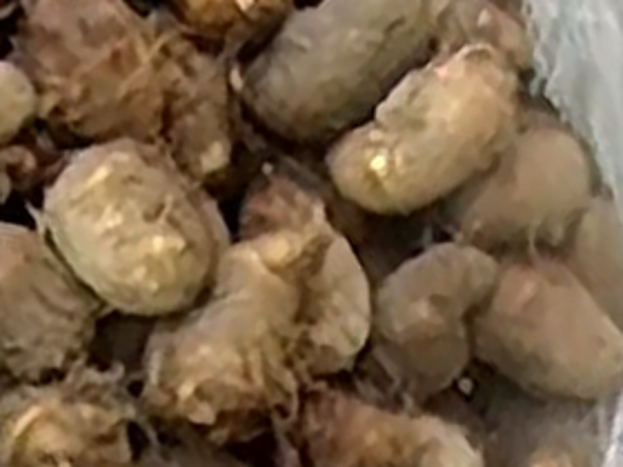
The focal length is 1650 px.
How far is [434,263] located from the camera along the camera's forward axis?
477mm

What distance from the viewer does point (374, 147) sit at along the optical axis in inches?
18.70

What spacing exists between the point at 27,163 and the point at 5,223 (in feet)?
0.088

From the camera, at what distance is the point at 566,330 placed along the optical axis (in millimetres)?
491

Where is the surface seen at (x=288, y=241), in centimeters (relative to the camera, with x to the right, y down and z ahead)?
(-0.6, 0.2, 44.3)

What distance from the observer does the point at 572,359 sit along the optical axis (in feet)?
1.610

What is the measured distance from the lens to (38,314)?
0.430 m

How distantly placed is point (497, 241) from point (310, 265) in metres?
0.072

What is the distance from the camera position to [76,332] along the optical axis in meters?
0.431

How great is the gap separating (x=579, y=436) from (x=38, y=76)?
0.193 meters

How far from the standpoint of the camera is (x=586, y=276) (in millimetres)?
508

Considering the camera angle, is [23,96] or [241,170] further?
[241,170]

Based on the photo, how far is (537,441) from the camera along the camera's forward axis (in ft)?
1.645

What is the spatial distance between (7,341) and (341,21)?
134 millimetres

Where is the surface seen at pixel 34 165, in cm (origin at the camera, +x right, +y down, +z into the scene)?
(-7.6, -1.9, 46.3)

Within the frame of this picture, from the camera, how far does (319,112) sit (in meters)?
0.483

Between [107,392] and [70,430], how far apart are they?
15mm

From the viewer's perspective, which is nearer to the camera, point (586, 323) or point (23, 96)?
point (23, 96)

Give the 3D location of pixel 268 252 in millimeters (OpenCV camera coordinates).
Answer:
(-11, 5, 444)
